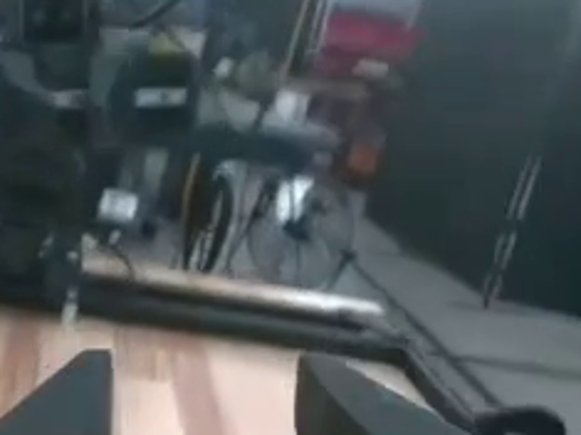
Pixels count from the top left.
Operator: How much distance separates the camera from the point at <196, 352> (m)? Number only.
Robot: 0.69
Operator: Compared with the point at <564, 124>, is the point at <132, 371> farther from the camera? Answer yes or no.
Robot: No.
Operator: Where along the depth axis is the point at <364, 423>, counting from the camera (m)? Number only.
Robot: 0.08
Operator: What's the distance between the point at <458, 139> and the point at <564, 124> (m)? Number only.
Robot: 0.55
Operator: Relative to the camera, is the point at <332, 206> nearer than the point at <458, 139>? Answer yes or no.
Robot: Yes.
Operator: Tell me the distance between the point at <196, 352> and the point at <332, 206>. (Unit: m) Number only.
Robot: 3.21
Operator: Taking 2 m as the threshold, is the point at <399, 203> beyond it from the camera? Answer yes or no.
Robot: Yes.
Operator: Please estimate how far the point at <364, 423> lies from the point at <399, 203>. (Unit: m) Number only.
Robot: 4.80
